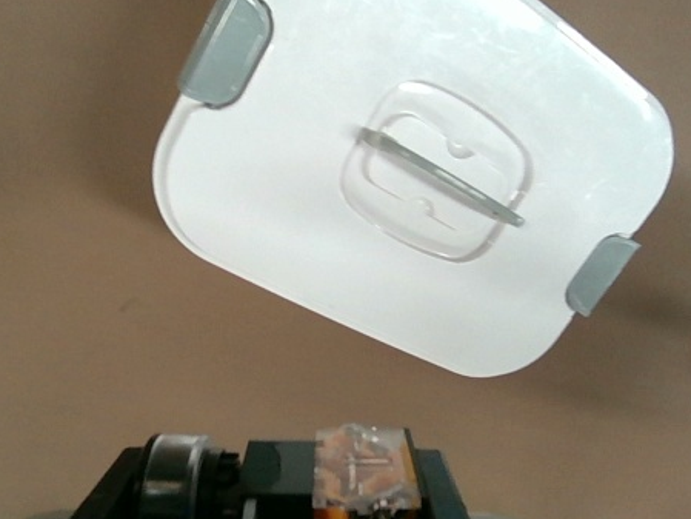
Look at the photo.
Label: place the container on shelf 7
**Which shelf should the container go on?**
It should go on shelf 7.

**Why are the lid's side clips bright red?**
They aren't red; they're grey.

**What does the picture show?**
A white lid with grey clips and a handle sits on a brown surface, with a black device with a clear part at the bottom edge.

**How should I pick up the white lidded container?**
Support it from underneath with both hands in case the lid comes loose.

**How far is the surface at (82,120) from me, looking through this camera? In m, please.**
0.465 m

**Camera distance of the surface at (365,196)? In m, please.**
0.382 m

